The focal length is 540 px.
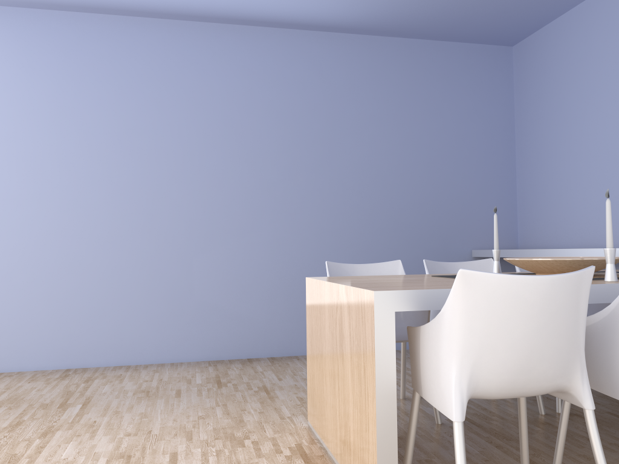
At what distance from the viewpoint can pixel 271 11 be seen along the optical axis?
13.5ft

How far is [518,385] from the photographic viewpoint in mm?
1530

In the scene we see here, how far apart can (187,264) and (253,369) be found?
975 millimetres

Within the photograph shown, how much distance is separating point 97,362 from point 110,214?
1.12 m

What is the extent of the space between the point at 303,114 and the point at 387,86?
795 millimetres

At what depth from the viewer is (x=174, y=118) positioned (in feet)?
13.8

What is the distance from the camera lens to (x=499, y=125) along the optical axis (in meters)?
4.85

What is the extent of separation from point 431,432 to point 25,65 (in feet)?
12.3

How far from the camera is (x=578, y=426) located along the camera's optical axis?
99.7 inches

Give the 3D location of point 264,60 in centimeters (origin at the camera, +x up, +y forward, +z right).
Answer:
(141, 439, -37)

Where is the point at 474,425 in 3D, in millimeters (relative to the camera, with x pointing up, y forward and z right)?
(-929, 2579, 793)

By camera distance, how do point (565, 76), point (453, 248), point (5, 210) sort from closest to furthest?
point (5, 210) < point (565, 76) < point (453, 248)

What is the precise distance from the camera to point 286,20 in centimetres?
428

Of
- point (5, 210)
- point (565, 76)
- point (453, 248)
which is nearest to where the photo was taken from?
point (5, 210)

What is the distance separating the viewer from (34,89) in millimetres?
4000

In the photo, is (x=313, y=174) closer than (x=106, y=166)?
No

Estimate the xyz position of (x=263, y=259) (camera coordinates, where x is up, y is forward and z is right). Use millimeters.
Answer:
(-222, 4331, -369)

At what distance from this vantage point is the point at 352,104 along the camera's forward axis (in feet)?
14.9

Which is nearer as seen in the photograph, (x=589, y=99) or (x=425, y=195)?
(x=589, y=99)

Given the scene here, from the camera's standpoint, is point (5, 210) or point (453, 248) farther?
point (453, 248)

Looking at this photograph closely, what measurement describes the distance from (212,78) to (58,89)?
1.15 metres

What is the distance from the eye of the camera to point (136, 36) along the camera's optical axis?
418 centimetres

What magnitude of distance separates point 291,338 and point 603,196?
2.57 metres
